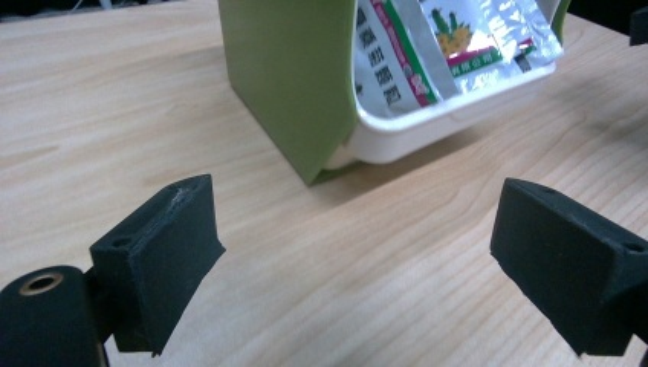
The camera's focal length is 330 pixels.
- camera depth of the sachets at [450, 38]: 6.2 inches
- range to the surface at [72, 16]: 12.1 inches
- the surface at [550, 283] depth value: 2.8 inches
